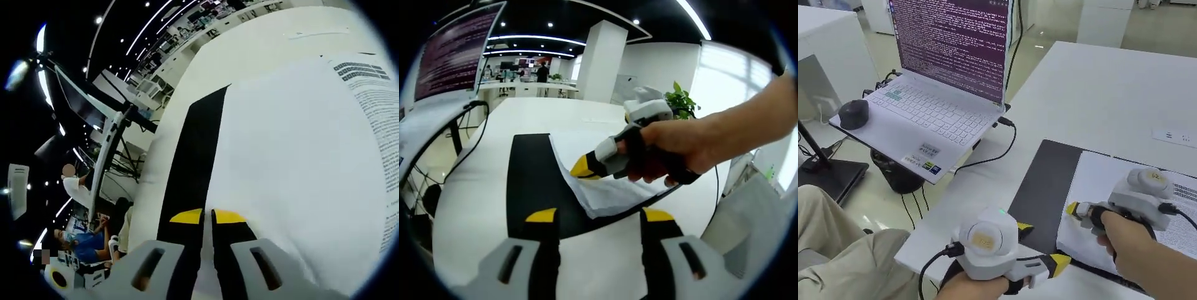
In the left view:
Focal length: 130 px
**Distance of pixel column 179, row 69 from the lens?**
about 2.047 meters

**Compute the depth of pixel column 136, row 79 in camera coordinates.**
about 4.236 meters

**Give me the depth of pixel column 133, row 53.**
about 3.586 meters

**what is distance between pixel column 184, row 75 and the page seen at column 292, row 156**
about 0.569 meters

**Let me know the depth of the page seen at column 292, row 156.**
about 0.100 meters

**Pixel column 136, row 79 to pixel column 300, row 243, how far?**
about 5.941 meters

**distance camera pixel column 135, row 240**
about 0.229 meters

